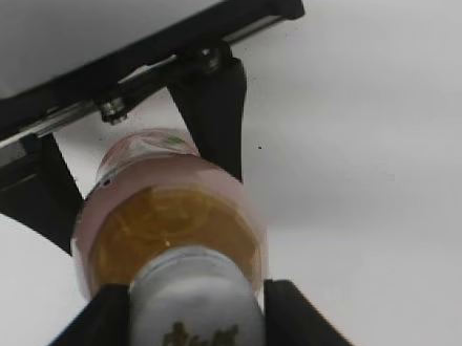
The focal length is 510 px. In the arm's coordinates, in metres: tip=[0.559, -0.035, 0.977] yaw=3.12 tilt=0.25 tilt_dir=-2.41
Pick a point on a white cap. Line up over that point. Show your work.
White cap: pixel (198, 338)
Spot straight below the gripper: (199, 321)
Gap right in the picture ≈ -0.004 m
Gap up in the picture ≈ 0.006 m (as if seen from straight overhead; perspective puts the point's pixel below the landing spot)
Picture right, in the arm's axes = (cos(yaw), sin(yaw)) = (cos(3.12), sin(3.12)) = (-1.000, 0.022)
Picture up, in the arm's axes = (-sin(yaw), cos(yaw)) = (-0.022, -1.000)
Move = gap right · picture right + gap up · picture up = -0.004 · (-1.000, 0.022) + 0.006 · (-0.022, -1.000) = (0.004, -0.006) m
New position = tip + move = (0.559, -0.035) + (0.004, -0.006) = (0.563, -0.041) m
Length of the move = √(0.004² + (-0.006)²) = 0.007 m
Already lined up (within 0.02 m)? 0.007 < 0.02, so yes
